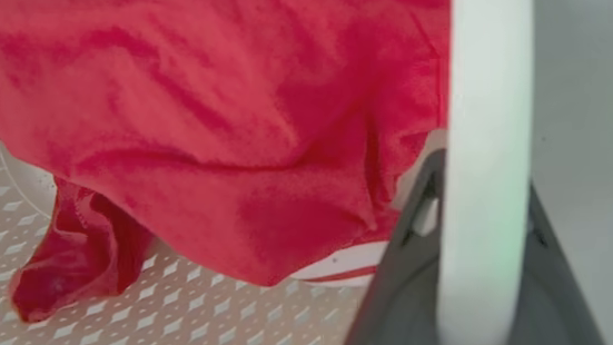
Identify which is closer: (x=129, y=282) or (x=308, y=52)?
(x=308, y=52)

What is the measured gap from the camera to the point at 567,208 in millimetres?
289

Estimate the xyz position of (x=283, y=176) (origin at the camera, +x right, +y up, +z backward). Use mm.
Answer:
(-9, -1, -226)

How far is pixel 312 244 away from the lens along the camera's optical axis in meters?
0.24

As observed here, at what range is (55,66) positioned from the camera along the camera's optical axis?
0.24m

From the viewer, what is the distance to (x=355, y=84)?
220 mm

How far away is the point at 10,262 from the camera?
0.32 m

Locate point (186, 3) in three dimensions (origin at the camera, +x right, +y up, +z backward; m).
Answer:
(-0.040, 0.057, -0.201)

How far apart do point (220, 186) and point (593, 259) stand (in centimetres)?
20.5

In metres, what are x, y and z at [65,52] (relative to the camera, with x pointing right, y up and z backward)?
(-0.088, 0.045, -0.235)

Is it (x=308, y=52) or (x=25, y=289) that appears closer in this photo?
(x=308, y=52)

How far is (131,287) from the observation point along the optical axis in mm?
309

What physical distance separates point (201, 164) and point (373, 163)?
0.226 feet

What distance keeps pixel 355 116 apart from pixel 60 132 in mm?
112

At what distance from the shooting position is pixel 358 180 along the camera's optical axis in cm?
24.0

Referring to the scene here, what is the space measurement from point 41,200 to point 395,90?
0.713ft

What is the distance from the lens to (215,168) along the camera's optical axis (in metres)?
0.23

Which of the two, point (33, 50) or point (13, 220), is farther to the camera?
point (13, 220)

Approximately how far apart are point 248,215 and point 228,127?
34 millimetres

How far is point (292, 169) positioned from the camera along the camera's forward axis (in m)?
0.23

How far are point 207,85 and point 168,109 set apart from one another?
18 mm
